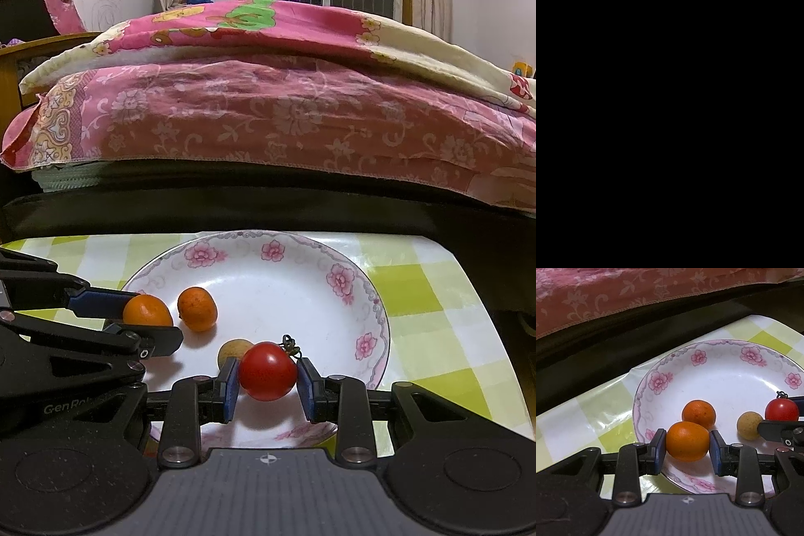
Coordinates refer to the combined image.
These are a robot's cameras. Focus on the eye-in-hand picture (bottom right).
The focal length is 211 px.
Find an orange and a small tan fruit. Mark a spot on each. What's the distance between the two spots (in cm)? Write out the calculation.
Orange: at (687, 441), depth ≈ 13.5 cm
Small tan fruit: at (749, 424), depth ≈ 17.4 cm
Gap in the image plane ≈ 5.3 cm
Depth gap = 17.4 - 13.5 = 3.9 cm
Distance = sqrt(gap in the image plane^2 + depth gap^2) = sqrt(5.3^2 + 3.9^2) = 6.6 cm
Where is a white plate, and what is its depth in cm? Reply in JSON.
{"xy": [723, 370], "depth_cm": 24.0}
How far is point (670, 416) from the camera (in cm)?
19.8
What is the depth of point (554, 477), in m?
0.060
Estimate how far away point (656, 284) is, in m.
0.229
